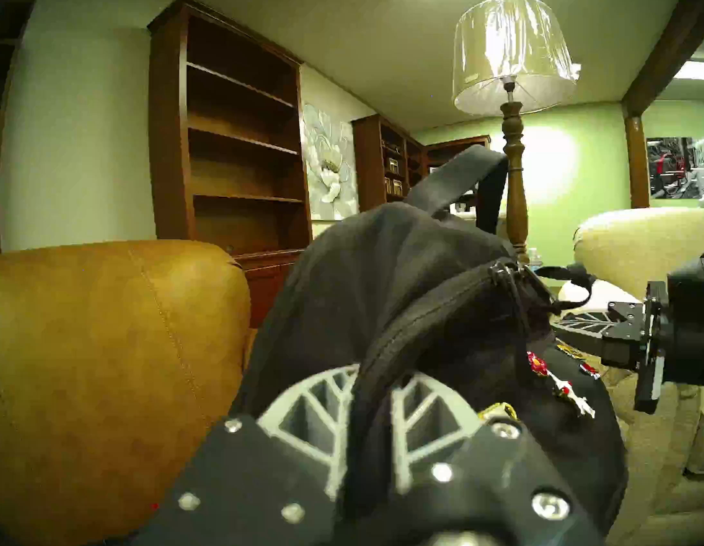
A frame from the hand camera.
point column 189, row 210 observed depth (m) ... 1.43
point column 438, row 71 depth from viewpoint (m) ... 2.90
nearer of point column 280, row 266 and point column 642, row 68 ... point column 280, row 266
